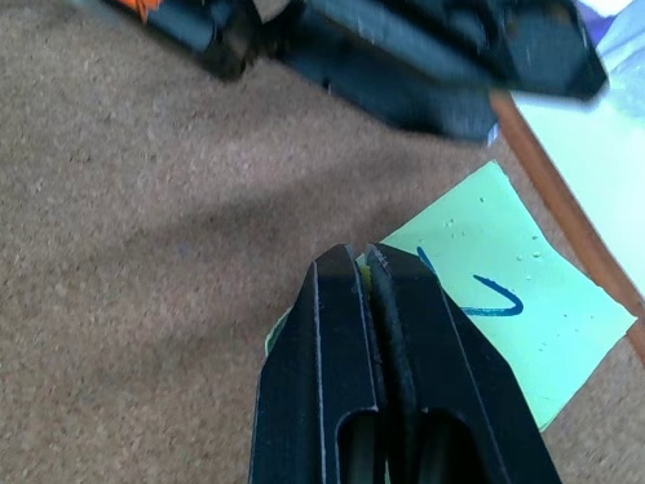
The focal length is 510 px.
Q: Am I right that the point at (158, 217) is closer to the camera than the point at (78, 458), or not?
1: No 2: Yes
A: 1
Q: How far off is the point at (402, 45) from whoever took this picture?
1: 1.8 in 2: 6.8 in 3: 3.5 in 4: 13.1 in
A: 3
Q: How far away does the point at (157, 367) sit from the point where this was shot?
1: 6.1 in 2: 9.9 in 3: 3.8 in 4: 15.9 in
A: 1
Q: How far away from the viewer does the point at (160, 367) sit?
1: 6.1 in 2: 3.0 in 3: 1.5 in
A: 1
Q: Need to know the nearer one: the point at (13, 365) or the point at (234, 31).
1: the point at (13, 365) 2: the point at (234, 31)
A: 2
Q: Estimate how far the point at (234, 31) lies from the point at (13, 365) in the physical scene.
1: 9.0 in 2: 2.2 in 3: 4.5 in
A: 3
